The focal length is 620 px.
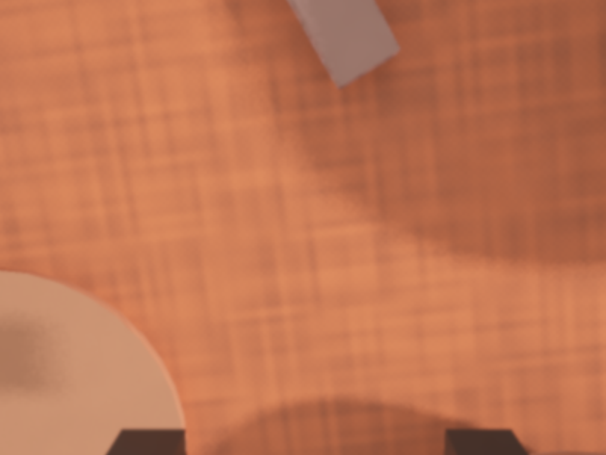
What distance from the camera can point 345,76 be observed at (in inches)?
6.05

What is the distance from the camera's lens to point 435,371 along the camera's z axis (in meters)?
0.172

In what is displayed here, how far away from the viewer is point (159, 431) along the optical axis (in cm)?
11.1

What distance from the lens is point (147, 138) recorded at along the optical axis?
16.7 cm

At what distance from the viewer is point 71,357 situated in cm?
17.1

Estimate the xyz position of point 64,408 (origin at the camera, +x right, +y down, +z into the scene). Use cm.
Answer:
(-6.9, 5.2, 17.3)

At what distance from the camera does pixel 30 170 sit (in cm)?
16.9

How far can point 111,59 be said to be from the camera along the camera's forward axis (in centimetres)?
16.5

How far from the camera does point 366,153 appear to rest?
166 millimetres

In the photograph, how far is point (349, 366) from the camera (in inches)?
6.80
